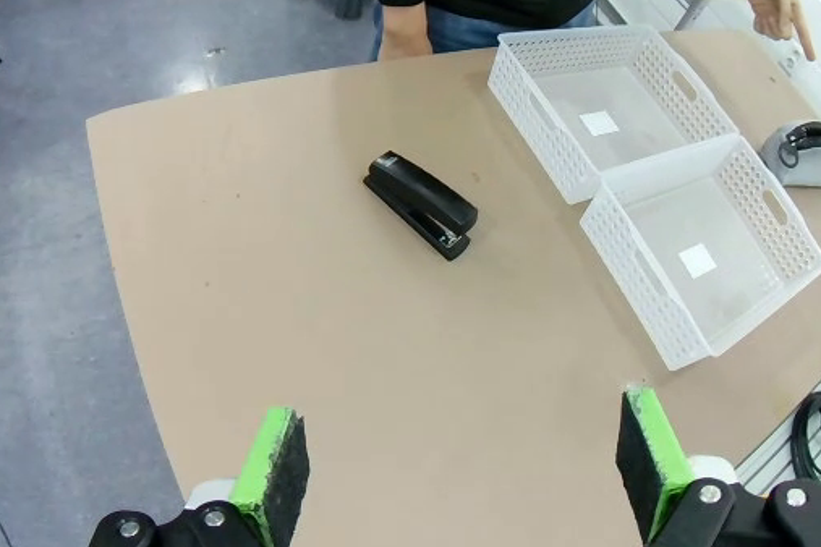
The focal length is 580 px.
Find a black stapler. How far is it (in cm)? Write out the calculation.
Position in the image: (431, 207)
Endpoints: (379, 158), (468, 240)
Apparent size = √((468 − 379)² + (240 − 158)²) = 121 px
Physical size ≈ 11.5 cm
Distance from the camera = focal length × physical size ÷ apparent size = 580 × 11.5 ÷ 121 = 55.1 cm
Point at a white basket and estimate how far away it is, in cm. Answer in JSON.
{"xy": [601, 97], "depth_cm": 75.5}
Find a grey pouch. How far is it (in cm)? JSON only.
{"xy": [808, 154], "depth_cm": 75.7}
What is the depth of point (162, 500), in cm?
113.9
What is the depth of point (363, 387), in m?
0.474
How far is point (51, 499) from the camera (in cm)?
104.7
